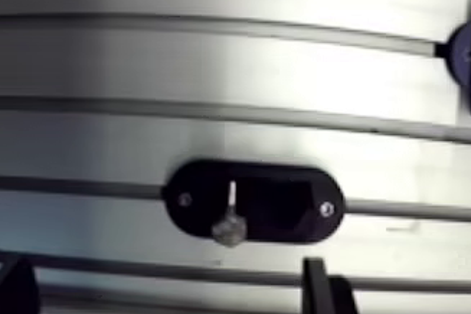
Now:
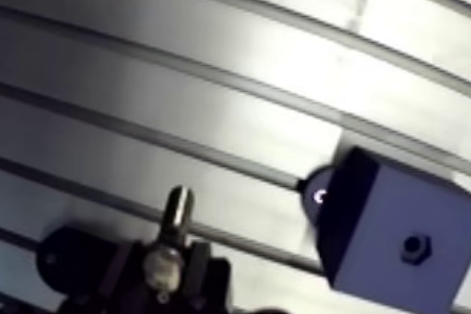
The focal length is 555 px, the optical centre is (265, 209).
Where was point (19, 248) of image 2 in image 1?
[140, 201]
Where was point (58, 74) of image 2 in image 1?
out of view
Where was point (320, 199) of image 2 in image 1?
[469, 57]
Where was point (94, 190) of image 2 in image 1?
[215, 109]
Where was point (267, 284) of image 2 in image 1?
[427, 167]
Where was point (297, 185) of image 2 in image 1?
[436, 51]
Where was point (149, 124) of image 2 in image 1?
[266, 16]
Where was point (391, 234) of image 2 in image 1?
out of view
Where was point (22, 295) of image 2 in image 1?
[151, 257]
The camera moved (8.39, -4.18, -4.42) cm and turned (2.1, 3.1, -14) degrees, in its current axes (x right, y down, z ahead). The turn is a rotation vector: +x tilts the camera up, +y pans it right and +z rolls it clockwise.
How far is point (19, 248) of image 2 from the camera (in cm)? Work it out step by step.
Match in image 1: (140, 201)
Lens distortion: too large to triangulate
Depth by eye ≈ 36.5 cm
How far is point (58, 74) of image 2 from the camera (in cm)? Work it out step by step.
Match in image 1: out of view, so can't triangulate
Depth by eye ≈ 33.5 cm
